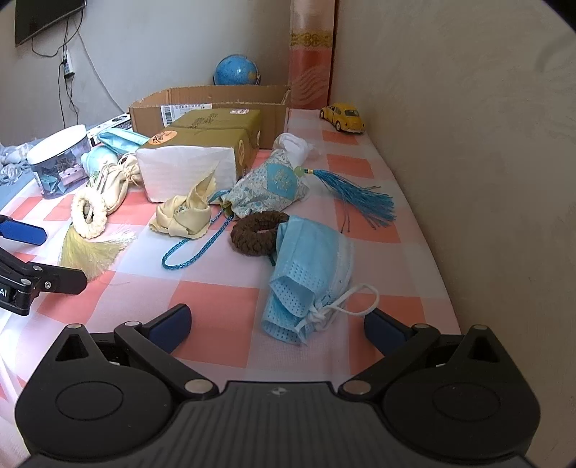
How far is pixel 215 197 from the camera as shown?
21.8 centimetres

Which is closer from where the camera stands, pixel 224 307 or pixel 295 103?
pixel 224 307

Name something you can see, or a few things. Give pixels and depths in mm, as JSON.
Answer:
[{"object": "crumpled blue face mask", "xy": [310, 270], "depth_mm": 134}, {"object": "blue tassel", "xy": [364, 198], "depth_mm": 252}, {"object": "yellow toy car", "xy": [343, 116], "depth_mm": 408}, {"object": "brown scrunchie", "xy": [255, 234], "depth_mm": 186}, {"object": "globe", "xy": [235, 70], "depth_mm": 951}, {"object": "blue patterned pouch", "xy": [273, 187], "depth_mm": 221}]

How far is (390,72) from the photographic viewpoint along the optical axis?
1.008 feet

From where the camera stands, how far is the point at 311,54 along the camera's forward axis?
2.402 feet

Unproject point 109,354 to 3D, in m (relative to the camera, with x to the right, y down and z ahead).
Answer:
(-0.059, 0.037, 0.074)

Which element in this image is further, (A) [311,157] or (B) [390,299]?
(A) [311,157]

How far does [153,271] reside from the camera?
0.179 meters

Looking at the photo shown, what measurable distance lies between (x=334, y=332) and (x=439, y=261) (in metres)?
0.124

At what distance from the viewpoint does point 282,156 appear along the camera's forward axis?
0.766 ft

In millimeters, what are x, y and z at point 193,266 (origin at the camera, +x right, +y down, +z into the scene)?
(-61, 14, 185)

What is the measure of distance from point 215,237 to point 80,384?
16.7 cm

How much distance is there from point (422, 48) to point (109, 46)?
158.6 cm

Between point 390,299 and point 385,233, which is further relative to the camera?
point 385,233

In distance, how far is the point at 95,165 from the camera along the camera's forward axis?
0.258m

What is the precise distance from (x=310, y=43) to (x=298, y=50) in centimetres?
5.1

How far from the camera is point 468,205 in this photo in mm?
166

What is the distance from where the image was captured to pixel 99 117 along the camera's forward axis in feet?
4.017
